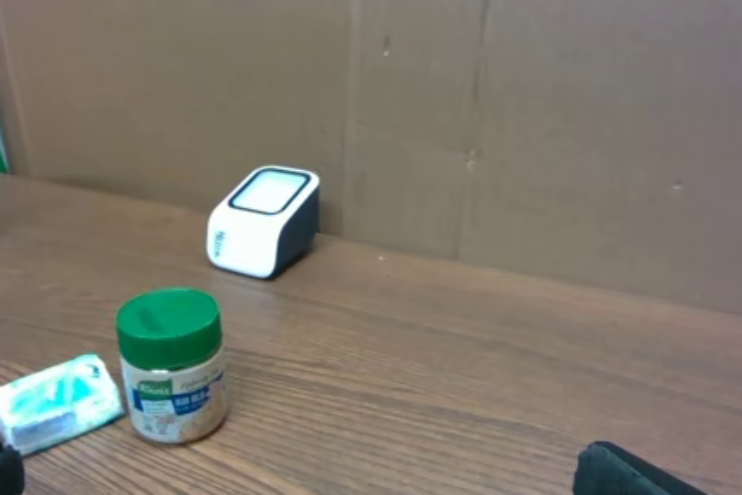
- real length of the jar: 4.0in
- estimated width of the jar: 2.5in
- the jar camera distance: 14.0in
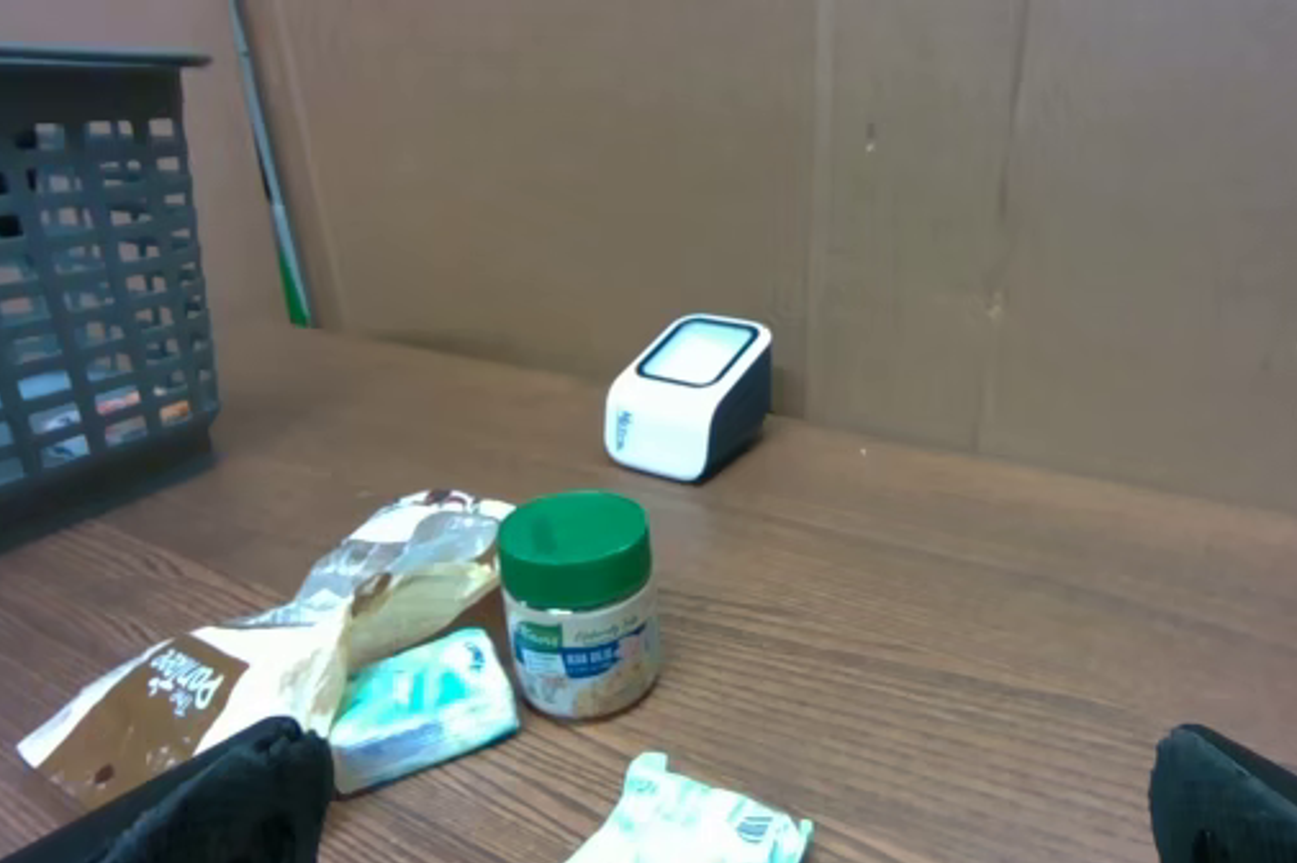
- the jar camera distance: 13.3in
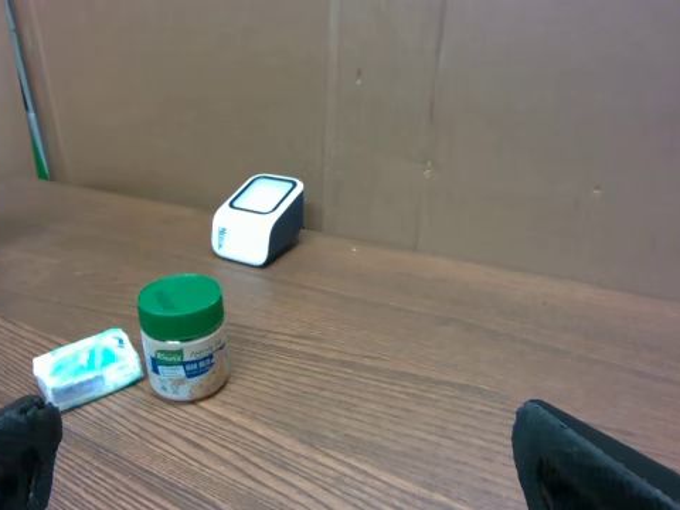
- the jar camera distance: 14.0in
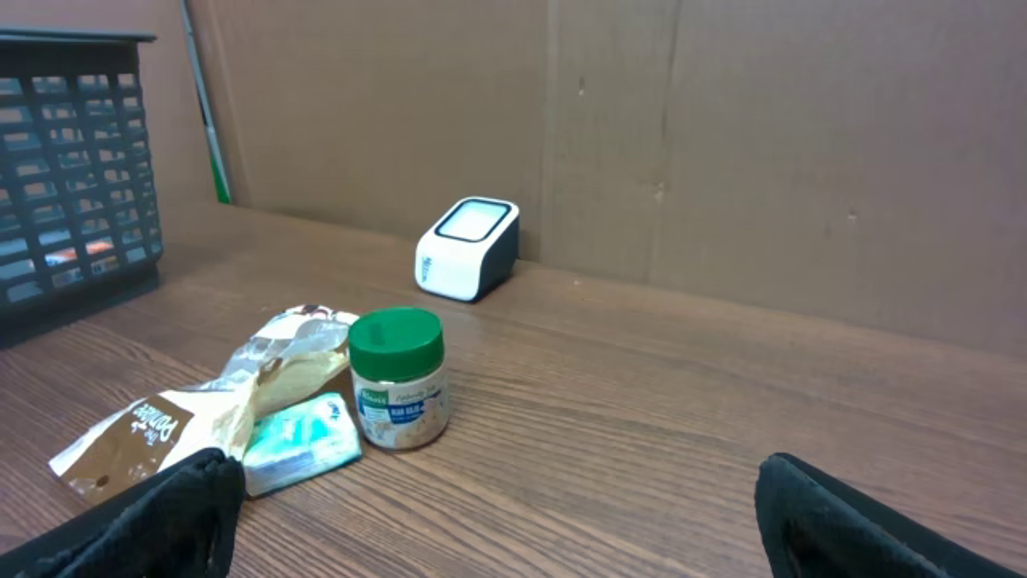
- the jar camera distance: 13.4in
